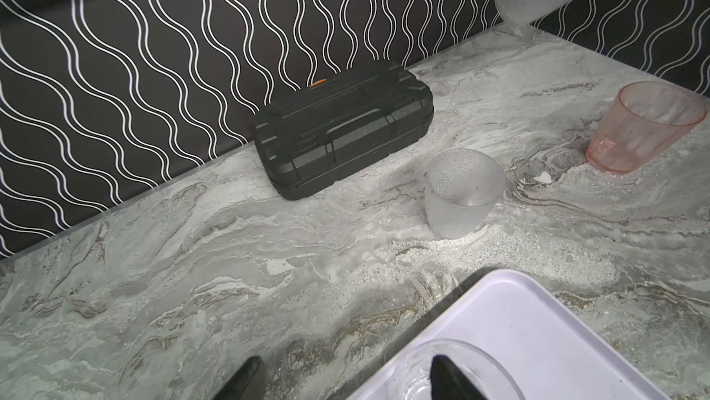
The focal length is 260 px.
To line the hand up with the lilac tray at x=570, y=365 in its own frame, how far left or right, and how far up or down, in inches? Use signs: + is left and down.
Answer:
-7.6, 4.9
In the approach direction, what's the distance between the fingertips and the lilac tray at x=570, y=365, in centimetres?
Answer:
9.1
